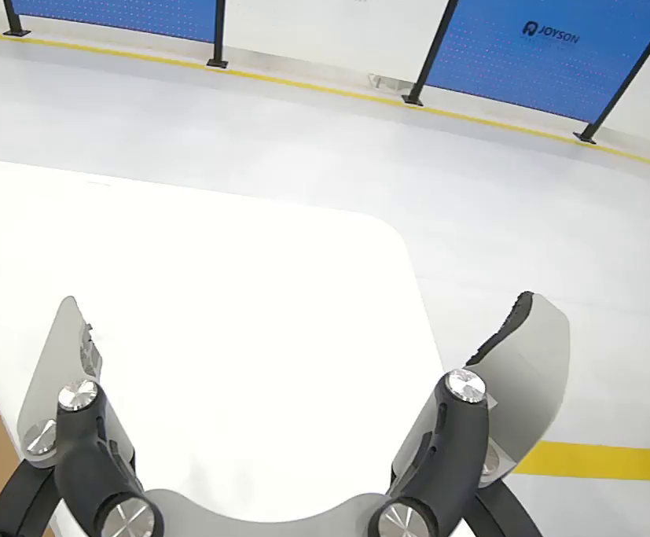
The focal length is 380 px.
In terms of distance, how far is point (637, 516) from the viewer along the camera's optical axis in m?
1.055

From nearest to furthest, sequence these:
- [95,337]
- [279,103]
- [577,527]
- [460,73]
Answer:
[95,337] → [577,527] → [279,103] → [460,73]

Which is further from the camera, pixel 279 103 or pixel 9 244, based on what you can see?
pixel 279 103

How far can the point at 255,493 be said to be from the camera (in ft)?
0.757

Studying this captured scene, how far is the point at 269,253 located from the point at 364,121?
222.2 centimetres

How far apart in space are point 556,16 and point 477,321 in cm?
231.9

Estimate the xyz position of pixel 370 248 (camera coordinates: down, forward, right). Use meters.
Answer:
(-0.018, 0.428, 0.041)

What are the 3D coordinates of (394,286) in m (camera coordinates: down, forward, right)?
(0.022, 0.394, 0.062)

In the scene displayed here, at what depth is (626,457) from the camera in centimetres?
117.6

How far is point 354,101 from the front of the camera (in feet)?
8.546

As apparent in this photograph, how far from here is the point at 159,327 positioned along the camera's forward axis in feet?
0.973

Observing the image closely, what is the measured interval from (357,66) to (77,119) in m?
1.826

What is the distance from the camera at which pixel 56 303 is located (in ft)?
0.943

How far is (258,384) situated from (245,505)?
0.083m

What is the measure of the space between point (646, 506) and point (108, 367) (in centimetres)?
147.5

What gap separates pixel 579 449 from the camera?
1.153m

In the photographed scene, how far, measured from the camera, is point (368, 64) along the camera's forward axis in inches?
104.33

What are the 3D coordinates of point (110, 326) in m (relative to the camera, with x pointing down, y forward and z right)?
(0.050, 0.286, -0.180)

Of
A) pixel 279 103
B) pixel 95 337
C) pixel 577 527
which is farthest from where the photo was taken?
pixel 279 103

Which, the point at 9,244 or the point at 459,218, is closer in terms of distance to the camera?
the point at 9,244

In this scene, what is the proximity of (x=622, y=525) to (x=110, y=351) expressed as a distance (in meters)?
1.379

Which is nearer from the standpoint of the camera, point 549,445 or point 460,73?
point 549,445

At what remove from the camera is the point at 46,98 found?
181.4 centimetres
